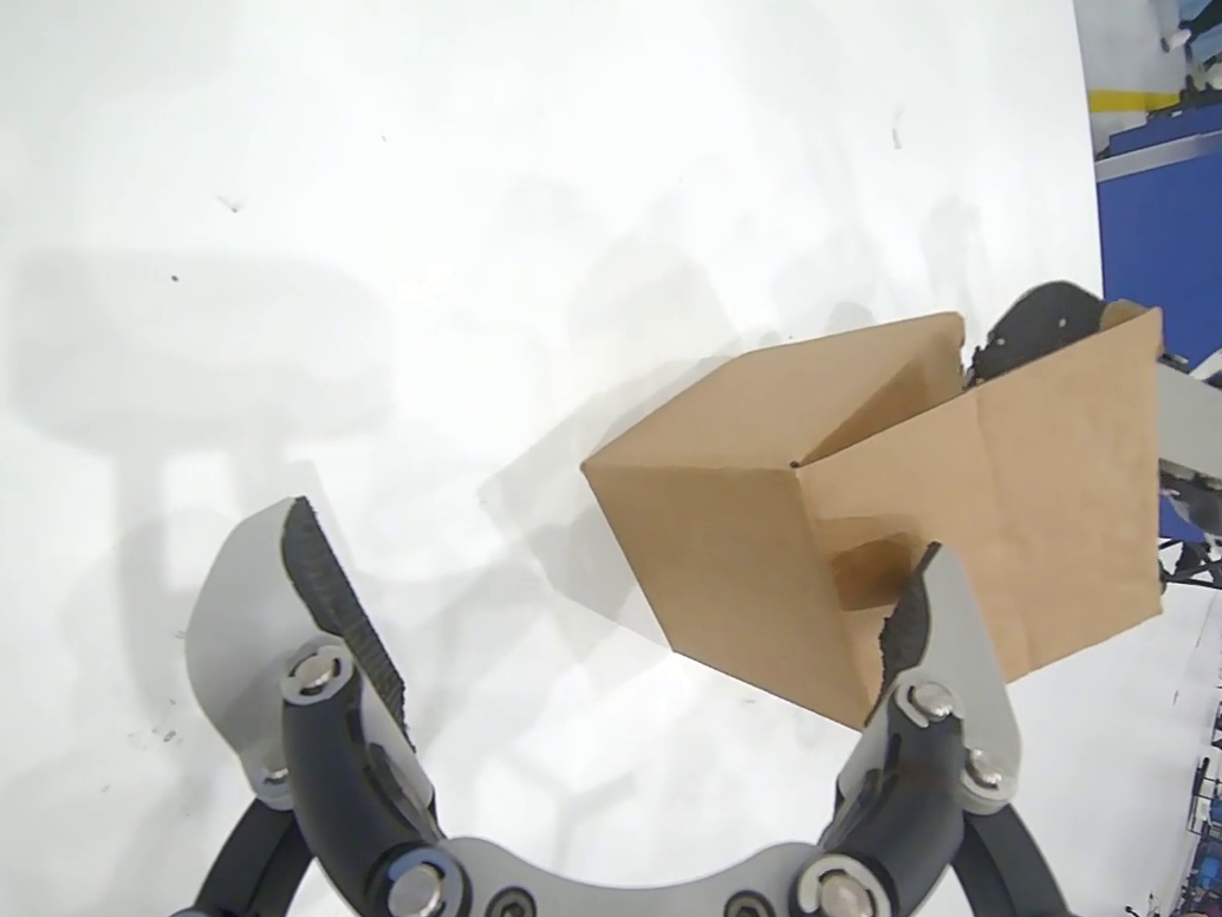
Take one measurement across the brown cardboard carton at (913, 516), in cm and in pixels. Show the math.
Actual span ≈ 13.6 cm
Opposite edges: (634, 572), (1156, 468)
Span in pixels = √((1156 - 634)² + (572 - 468)²) = 532 px
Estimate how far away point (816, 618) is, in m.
0.131
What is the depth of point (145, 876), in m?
0.119
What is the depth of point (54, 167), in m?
0.099
